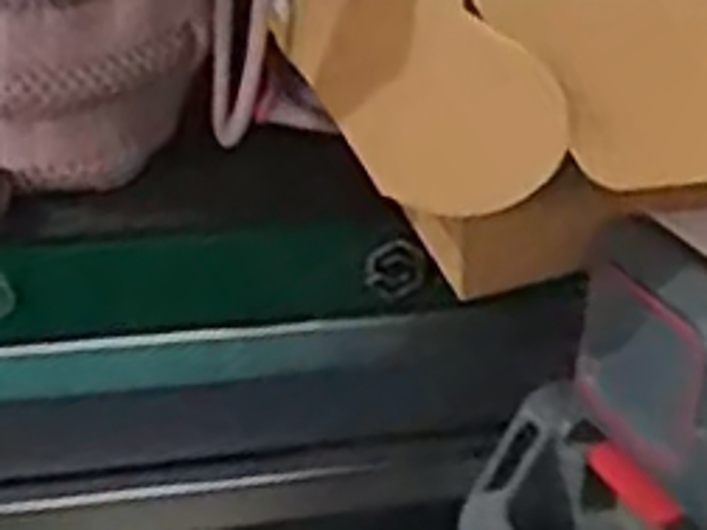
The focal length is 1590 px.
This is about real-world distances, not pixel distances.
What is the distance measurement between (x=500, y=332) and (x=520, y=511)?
3.98 inches

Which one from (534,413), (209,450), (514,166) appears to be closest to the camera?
(514,166)

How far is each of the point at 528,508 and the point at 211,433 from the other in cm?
15.2

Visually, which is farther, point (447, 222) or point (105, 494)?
point (105, 494)

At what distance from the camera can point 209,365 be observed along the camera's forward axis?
0.70m

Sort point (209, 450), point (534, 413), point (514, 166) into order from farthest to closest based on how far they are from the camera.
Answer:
point (209, 450), point (534, 413), point (514, 166)

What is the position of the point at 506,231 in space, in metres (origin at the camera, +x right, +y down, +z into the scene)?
(0.060, -0.013, 0.618)

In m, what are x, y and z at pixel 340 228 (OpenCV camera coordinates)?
(-0.005, -0.016, 0.677)

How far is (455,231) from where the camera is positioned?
620 mm

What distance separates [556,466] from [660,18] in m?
0.19

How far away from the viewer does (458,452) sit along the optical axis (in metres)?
0.76

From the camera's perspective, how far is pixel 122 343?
684 mm

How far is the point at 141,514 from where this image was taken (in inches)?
28.87

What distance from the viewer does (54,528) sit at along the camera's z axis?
721 mm

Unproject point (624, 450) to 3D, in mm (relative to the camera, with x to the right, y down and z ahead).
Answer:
(106, 73, 625)

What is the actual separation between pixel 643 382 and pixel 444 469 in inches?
7.21

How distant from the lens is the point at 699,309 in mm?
570

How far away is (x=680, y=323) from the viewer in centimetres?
57.6

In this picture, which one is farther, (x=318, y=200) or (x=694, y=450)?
(x=318, y=200)

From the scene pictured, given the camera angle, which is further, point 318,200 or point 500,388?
point 500,388

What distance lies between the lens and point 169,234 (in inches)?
25.75

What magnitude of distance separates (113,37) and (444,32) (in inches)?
5.85

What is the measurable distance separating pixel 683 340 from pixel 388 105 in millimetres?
141
